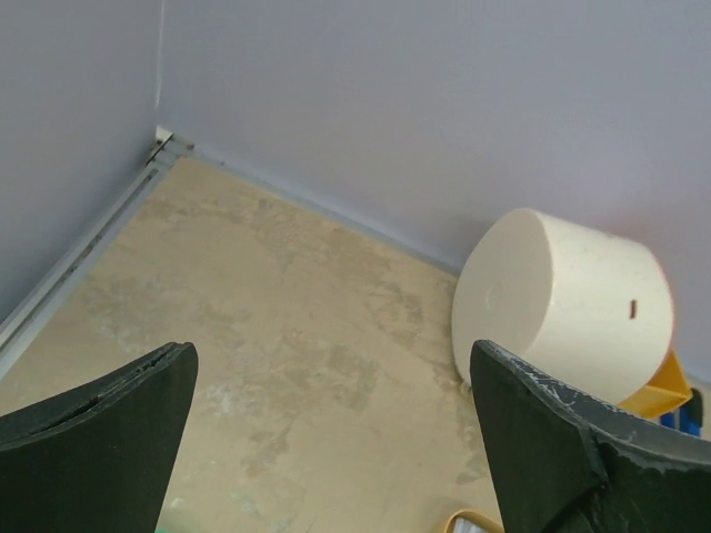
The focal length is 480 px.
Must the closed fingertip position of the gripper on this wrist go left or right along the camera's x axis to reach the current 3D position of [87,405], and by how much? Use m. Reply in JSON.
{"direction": "left", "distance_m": 0.044}

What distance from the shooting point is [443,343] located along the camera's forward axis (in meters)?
0.721

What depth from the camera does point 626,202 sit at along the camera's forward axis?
0.675 meters

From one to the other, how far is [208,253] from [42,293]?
0.203m

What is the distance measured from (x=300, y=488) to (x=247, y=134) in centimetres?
51.1

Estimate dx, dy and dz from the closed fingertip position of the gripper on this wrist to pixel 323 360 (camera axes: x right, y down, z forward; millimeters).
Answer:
(-35, 98, 486)

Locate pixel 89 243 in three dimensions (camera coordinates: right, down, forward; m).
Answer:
(-0.350, -0.030, 0.626)

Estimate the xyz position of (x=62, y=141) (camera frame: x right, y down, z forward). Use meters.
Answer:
(-0.331, -0.141, 0.537)

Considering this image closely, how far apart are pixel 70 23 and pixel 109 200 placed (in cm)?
28.7

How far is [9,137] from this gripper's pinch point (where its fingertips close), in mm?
466

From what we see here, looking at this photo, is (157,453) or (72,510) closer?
(72,510)

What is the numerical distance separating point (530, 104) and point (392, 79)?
17.9 centimetres

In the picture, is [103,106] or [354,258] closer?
[103,106]

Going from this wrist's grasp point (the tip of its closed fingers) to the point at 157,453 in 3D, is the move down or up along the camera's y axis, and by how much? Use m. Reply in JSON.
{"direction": "down", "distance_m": 0.020}

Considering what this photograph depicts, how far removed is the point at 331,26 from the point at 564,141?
1.106 ft

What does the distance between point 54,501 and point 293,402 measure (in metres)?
0.525

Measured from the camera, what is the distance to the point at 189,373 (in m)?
0.141

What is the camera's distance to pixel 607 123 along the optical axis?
1.969 ft

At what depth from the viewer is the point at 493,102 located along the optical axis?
0.615m

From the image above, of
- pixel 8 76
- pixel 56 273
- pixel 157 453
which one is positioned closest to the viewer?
pixel 157 453

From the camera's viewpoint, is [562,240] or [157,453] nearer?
[157,453]

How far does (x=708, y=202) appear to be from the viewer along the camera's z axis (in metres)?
0.646

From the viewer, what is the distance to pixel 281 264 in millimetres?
701

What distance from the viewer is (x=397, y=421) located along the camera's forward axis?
620 mm

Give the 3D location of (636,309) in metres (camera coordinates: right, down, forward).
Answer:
(0.318, 0.048, 0.535)

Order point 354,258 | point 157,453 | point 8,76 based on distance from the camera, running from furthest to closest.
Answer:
point 354,258
point 8,76
point 157,453

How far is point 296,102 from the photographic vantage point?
684mm
